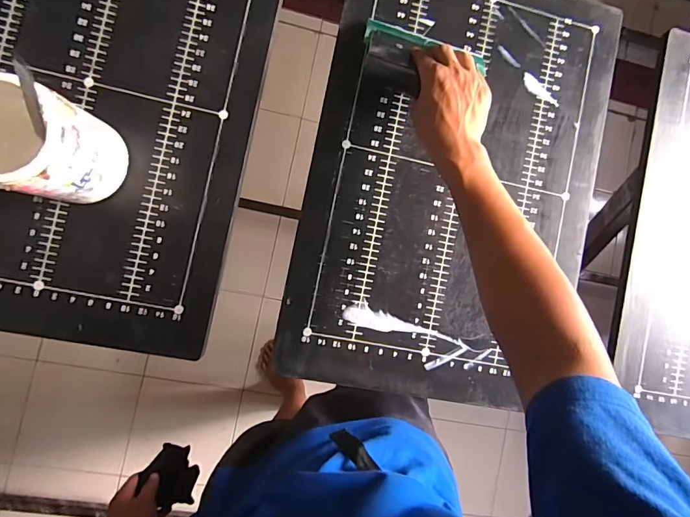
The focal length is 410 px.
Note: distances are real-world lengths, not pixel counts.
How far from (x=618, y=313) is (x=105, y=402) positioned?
150.9 centimetres

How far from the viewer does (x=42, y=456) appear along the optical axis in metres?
1.40

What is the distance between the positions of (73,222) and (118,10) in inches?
10.55

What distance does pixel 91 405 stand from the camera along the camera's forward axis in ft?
4.68

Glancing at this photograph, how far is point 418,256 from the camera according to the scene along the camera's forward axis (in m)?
0.54

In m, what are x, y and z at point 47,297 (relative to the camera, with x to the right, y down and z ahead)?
(-0.351, 0.044, 0.519)

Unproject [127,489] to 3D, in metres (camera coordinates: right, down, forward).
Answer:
(-0.304, 0.325, 0.621)

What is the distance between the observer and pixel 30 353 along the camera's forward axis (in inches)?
55.40

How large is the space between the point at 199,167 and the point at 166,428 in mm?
1197

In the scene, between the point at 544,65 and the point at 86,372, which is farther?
the point at 86,372

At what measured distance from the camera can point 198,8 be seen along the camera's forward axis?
1.705ft

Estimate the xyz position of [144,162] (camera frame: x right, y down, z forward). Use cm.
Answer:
(-24.3, -12.0, 51.8)

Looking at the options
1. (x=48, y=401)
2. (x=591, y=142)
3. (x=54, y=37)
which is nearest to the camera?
(x=54, y=37)

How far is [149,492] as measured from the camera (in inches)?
24.28

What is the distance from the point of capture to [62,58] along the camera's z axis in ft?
1.67

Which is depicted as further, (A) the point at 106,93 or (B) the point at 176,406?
(B) the point at 176,406

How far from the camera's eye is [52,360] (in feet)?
4.62

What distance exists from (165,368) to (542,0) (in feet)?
4.69

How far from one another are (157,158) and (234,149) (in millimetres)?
94

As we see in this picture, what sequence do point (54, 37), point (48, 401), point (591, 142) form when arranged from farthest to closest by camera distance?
point (48, 401), point (591, 142), point (54, 37)

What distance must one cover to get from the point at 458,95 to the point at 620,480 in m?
0.36

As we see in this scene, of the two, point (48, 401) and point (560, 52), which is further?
point (48, 401)

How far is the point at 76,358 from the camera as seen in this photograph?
1.42 m
